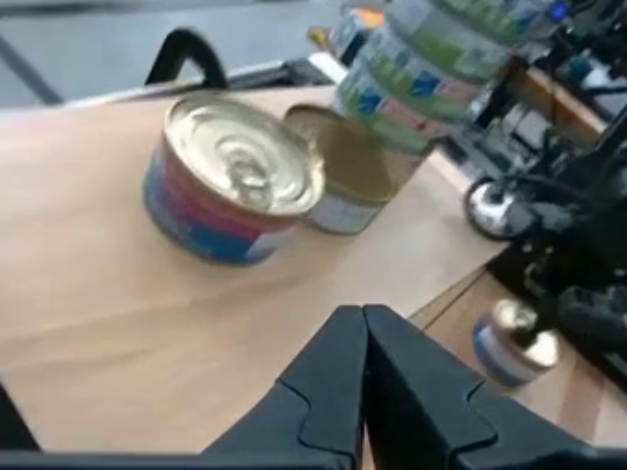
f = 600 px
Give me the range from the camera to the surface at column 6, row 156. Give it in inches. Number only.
11.0
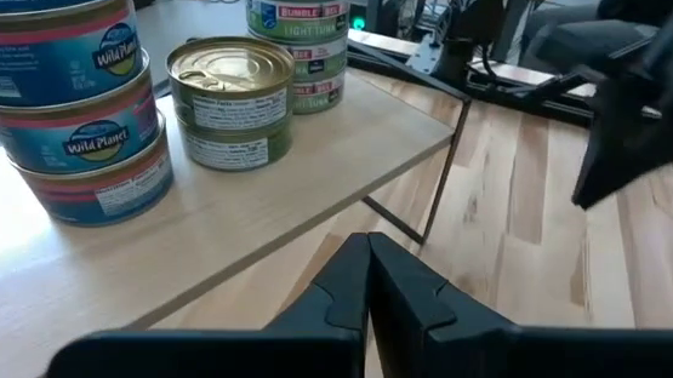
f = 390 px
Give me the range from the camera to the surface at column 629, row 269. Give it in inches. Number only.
16.6
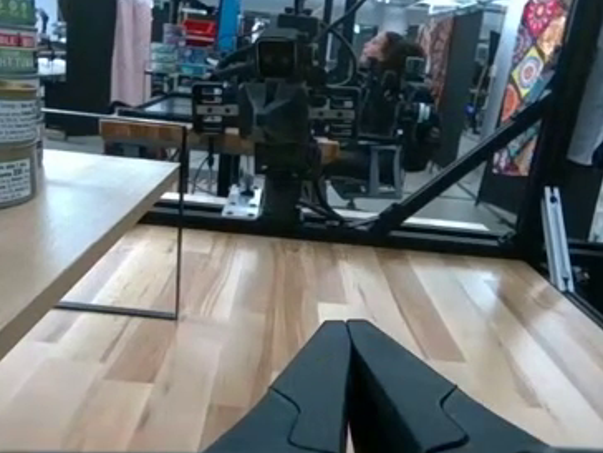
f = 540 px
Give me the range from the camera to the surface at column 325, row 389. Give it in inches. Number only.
2.9
